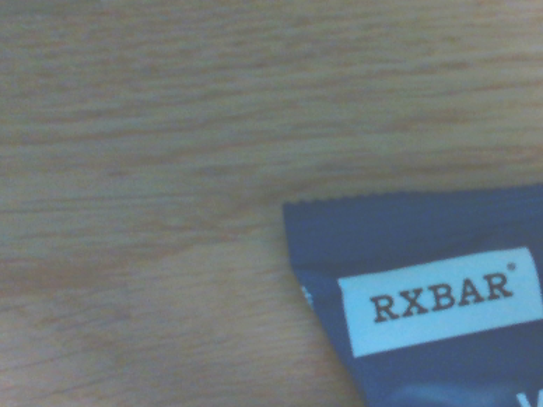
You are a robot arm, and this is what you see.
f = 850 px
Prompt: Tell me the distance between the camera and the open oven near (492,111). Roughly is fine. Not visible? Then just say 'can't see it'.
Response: can't see it

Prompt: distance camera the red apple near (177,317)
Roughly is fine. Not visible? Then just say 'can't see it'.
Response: can't see it

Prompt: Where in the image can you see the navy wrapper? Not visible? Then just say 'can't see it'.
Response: (510,348)

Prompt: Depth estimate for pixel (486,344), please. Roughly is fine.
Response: 0.14 m.

